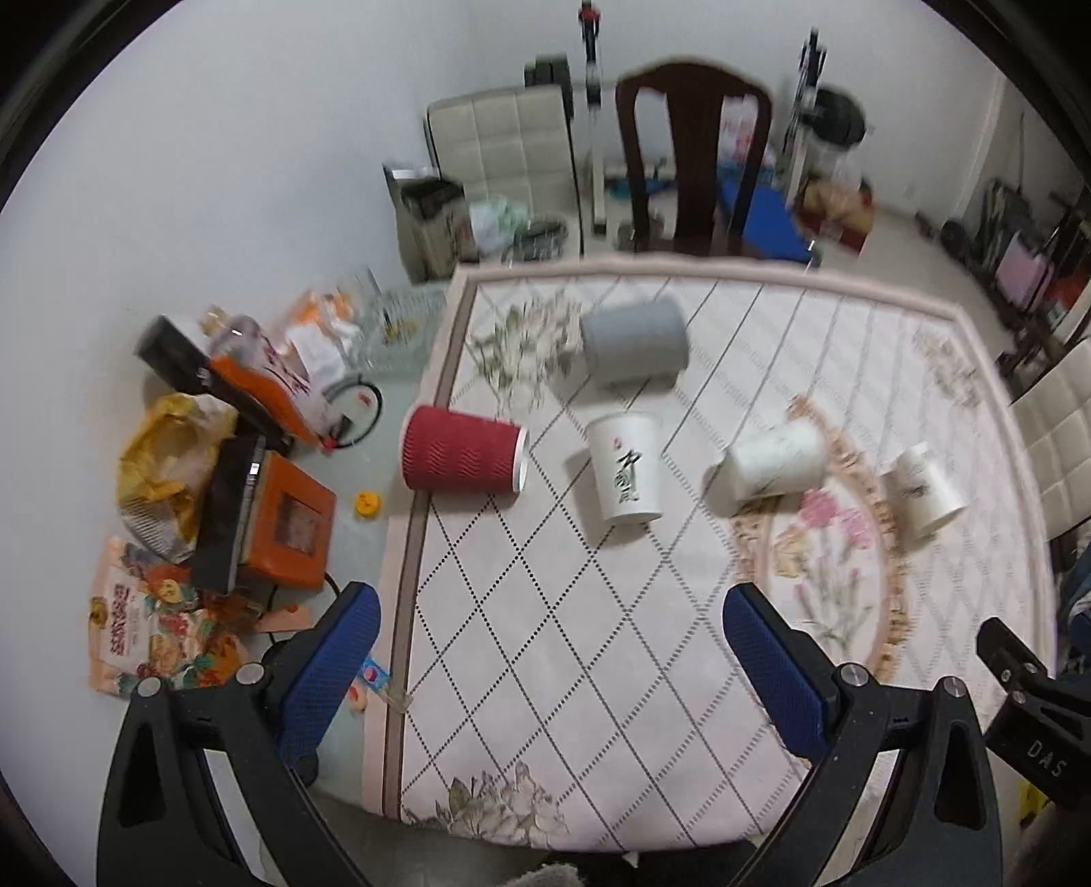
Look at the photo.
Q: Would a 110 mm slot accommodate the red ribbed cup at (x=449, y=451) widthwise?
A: Yes
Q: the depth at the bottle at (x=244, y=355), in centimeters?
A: 33.6 cm.
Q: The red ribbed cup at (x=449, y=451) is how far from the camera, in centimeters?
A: That's 37.0 cm.
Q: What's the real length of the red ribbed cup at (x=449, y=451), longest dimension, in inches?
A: About 4.4 in.
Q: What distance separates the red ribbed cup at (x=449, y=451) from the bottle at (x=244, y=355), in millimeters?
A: Looks like 245 mm.
